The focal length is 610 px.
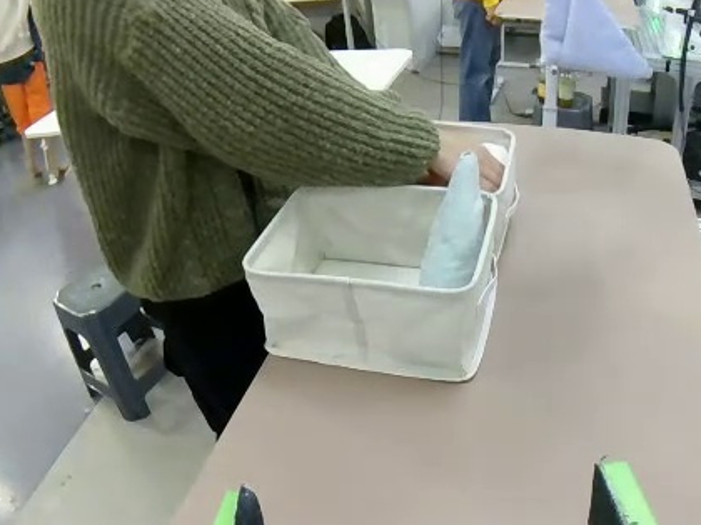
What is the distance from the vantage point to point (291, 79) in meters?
0.586

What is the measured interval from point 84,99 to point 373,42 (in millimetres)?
3898

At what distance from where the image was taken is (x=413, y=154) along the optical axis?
0.670 metres

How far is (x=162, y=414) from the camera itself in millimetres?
1778

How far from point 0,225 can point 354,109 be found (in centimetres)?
286.8

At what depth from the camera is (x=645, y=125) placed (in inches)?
114.80

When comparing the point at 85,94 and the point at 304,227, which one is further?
the point at 304,227

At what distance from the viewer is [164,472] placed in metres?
1.604

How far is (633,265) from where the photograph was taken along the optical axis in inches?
35.86

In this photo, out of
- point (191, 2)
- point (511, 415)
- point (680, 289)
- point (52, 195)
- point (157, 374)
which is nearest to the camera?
point (191, 2)

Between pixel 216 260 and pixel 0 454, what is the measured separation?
145.4 centimetres

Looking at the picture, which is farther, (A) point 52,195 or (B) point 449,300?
(A) point 52,195

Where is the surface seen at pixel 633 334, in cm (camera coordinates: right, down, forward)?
(39.6, 9.4, 78.1)

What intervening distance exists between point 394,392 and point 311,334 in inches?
4.80

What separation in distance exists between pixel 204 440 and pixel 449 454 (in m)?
1.241

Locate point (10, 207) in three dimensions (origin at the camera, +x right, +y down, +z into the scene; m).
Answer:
(-1.885, -0.345, 3.013)

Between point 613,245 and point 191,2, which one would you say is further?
point 613,245

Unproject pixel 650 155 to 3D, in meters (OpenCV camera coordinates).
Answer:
(0.674, -0.254, 1.248)

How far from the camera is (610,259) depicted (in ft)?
3.041

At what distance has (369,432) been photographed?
65.5 cm

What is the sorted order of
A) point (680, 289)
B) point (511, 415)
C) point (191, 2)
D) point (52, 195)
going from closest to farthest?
point (191, 2) < point (511, 415) < point (680, 289) < point (52, 195)

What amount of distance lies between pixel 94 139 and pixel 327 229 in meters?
0.343

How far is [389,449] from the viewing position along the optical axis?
63.6cm
